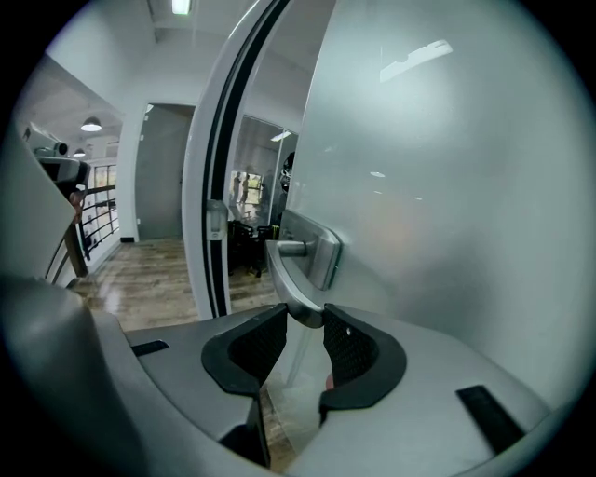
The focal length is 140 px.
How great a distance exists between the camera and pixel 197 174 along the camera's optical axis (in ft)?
0.605

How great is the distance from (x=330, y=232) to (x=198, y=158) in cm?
22.7

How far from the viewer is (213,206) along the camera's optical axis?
21.2 centimetres

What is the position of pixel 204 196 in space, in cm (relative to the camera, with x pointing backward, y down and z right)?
(-20.0, -6.5, -15.7)

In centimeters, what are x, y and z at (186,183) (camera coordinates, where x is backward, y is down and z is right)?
(-17.7, -8.2, -17.7)

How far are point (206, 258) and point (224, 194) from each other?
0.120m

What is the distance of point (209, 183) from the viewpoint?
199 mm

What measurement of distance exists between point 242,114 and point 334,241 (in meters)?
0.256

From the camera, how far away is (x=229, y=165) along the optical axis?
0.679 ft

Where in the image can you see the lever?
(287, 285)

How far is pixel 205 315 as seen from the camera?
246 mm

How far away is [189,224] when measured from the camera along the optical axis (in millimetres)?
196

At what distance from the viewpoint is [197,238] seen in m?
0.209

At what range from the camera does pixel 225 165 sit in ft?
0.671

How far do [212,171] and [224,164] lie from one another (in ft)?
0.077
